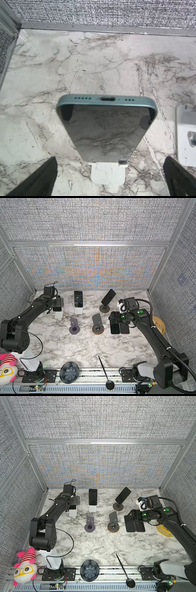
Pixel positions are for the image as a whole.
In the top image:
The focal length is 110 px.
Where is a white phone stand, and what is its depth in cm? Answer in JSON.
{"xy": [107, 173], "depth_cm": 20.8}
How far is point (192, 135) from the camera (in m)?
0.180
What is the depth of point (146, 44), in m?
0.278
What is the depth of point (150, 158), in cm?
21.6
